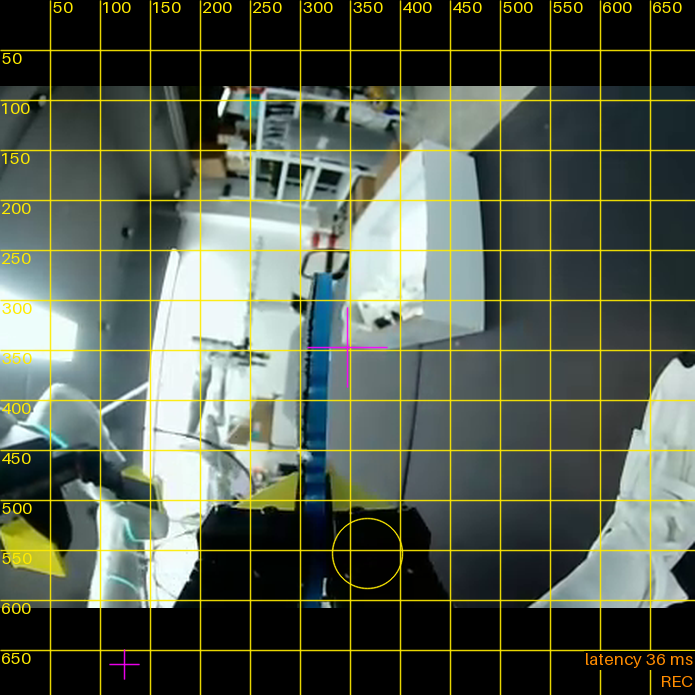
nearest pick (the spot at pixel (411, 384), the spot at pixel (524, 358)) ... The spot at pixel (524, 358).
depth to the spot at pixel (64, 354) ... 175.3cm.
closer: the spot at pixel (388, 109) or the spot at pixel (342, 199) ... The spot at pixel (388, 109).
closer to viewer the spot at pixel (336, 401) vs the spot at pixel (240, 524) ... The spot at pixel (240, 524).
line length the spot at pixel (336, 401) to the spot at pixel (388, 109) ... 306.6cm.
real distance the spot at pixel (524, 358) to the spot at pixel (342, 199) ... 497.7cm.
